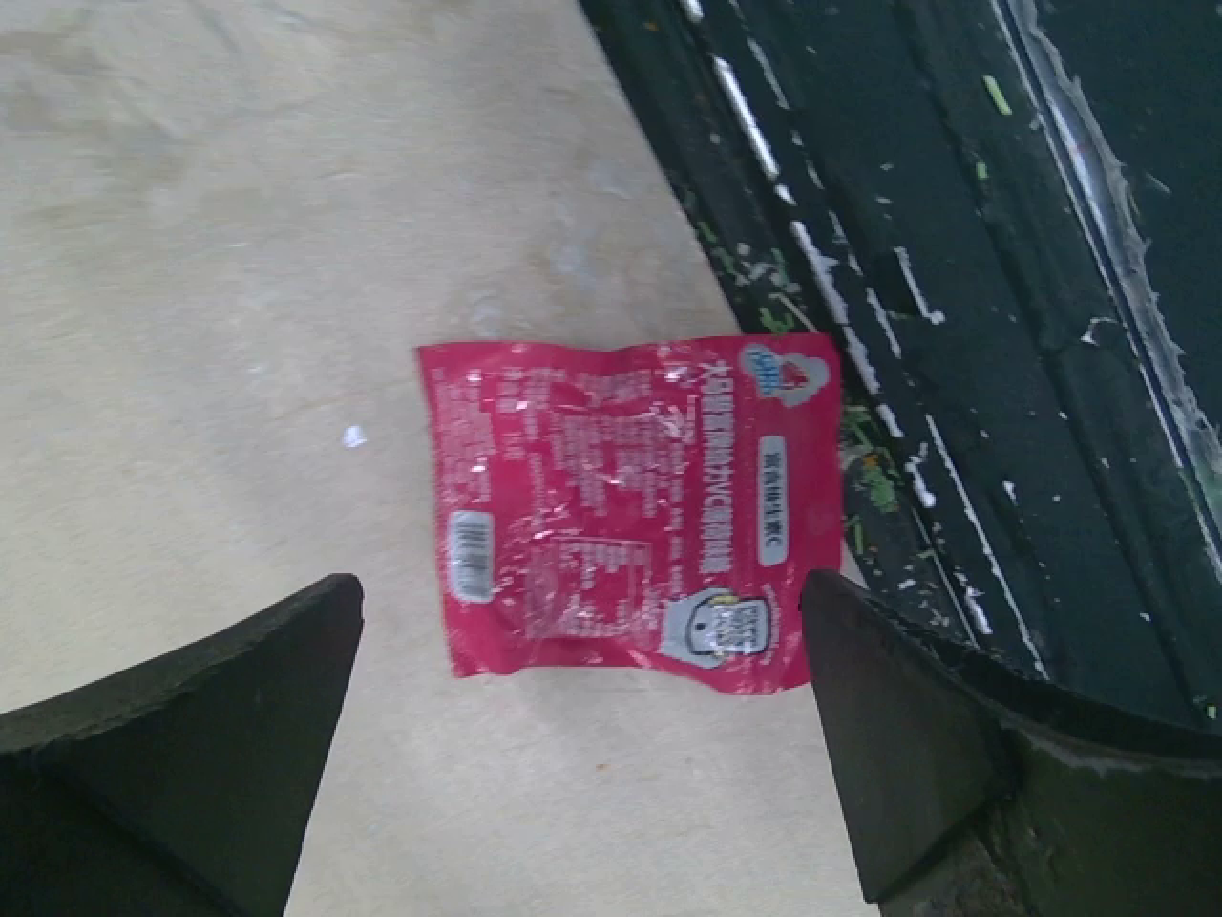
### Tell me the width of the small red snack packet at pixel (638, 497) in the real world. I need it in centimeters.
Just about 10.2 centimeters.

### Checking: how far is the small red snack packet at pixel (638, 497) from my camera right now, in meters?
0.176 meters.

